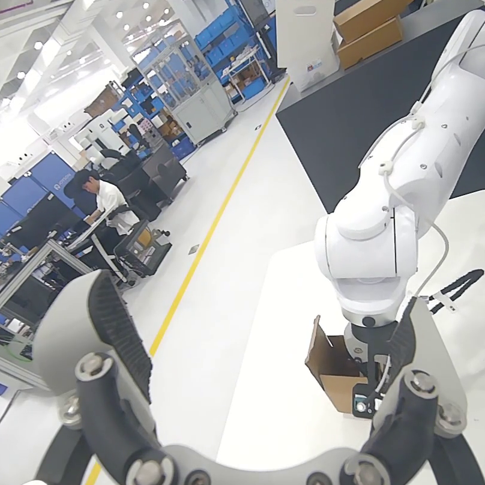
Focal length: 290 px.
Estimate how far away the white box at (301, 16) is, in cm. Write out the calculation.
Physical size ≈ 19.6 cm
Edges: (276, 16), (333, 16)
Apparent size = 333 - 276 = 57 px
Depth = focal length * physical size / apparent size = 290 * 19.6 / 57 = 99.7 cm
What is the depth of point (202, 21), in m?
5.469
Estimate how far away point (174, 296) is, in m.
2.521
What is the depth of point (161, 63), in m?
5.215
